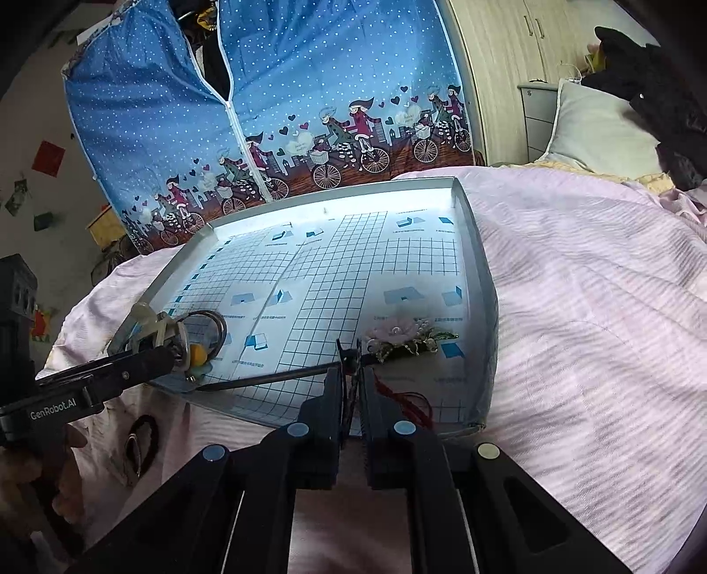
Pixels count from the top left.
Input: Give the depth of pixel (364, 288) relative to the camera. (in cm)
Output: 20.6 cm.
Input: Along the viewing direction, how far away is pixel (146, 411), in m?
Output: 0.178 m.
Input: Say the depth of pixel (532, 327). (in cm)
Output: 13.1 cm.
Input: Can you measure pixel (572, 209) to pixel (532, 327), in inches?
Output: 6.7 in.
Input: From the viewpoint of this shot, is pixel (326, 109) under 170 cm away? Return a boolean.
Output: True
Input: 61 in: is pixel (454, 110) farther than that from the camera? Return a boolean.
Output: False
